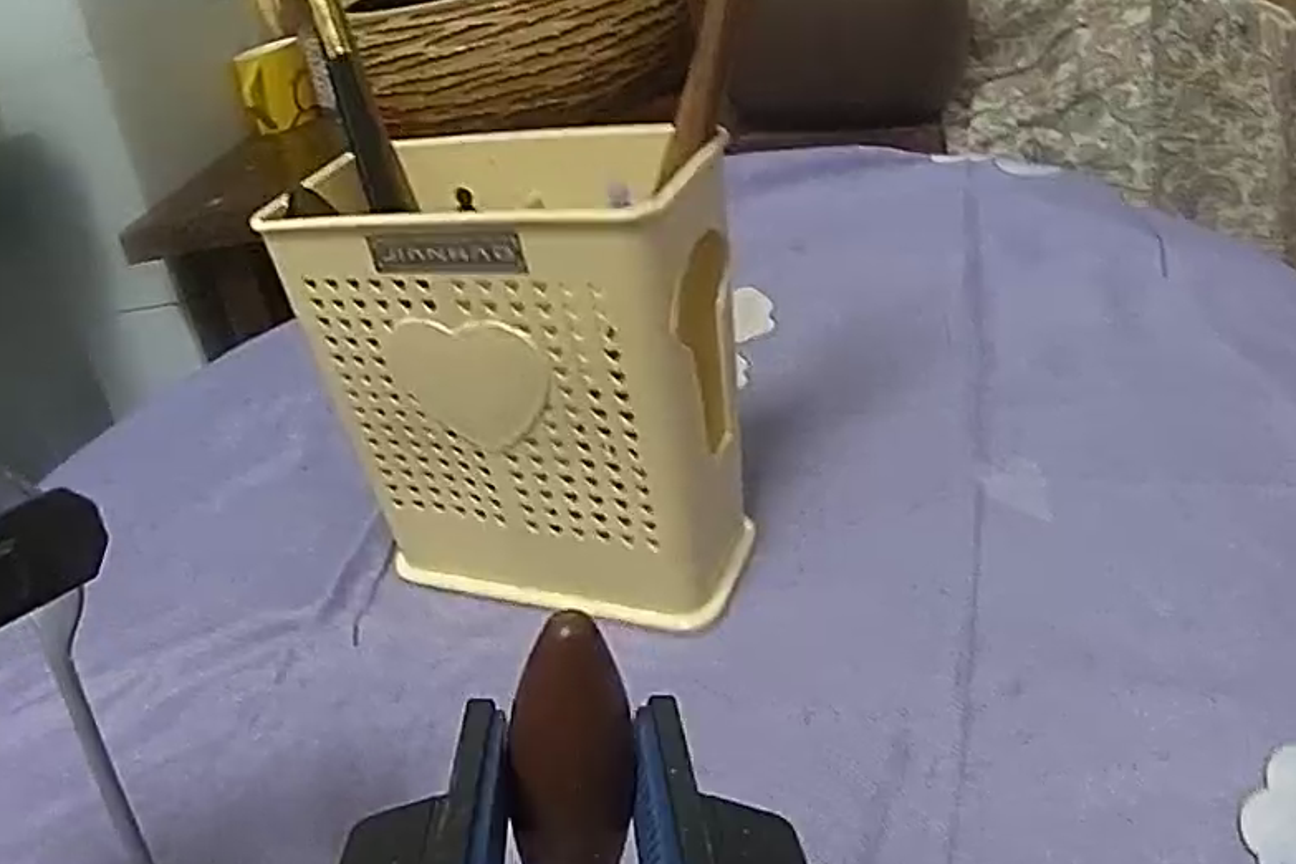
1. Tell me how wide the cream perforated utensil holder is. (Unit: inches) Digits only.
5.3
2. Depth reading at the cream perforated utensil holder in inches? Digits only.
11.5
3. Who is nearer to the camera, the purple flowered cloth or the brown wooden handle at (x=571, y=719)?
brown wooden handle
